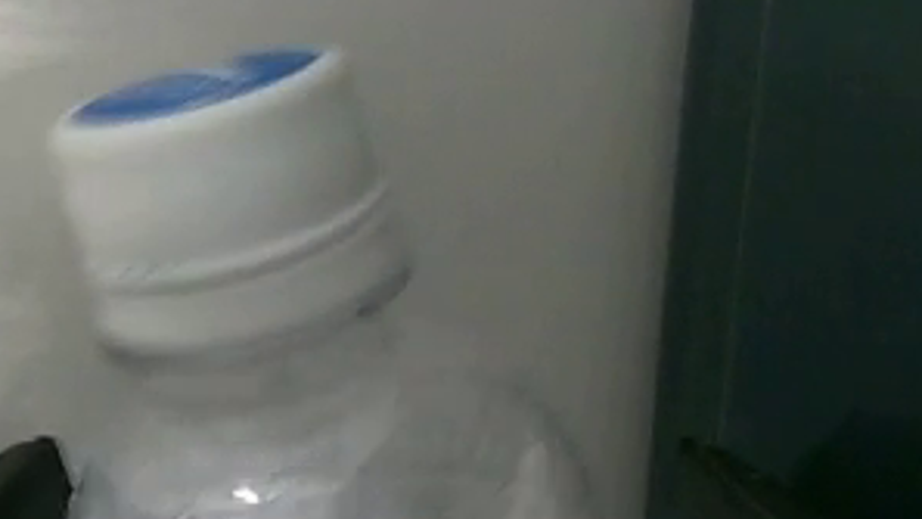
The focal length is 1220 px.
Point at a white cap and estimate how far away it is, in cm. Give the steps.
Pixel: (225, 191)
Edge pixels: (79, 244), (378, 162)
Apparent size = sqrt((378 - 79)**2 + (244 - 162)**2) = 310 px
Physical size ~ 3.7 cm
Distance = focal length * physical size / apparent size = 1220 * 3.7 / 310 = 14.6 cm
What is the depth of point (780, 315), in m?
0.150
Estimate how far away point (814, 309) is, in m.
0.144
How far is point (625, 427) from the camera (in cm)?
18.0
